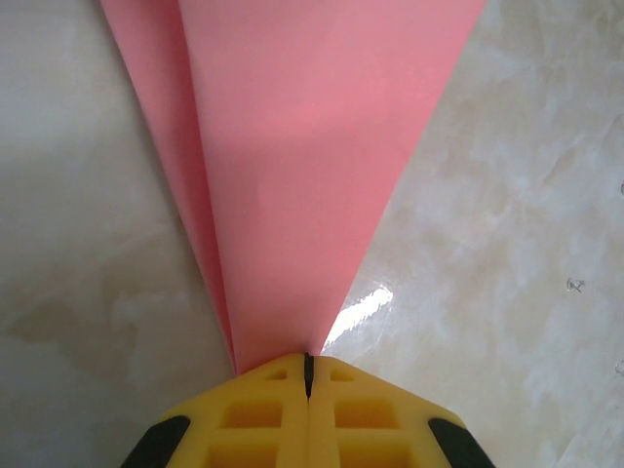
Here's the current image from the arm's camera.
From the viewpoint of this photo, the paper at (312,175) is 3.6 in away.
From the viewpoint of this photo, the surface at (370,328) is 4.1 in away.
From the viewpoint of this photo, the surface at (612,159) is 6.1 in away.
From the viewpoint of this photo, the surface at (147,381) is 3.2 in away.
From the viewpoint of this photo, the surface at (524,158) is 5.1 in away.
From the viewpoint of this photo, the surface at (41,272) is 2.8 in away.
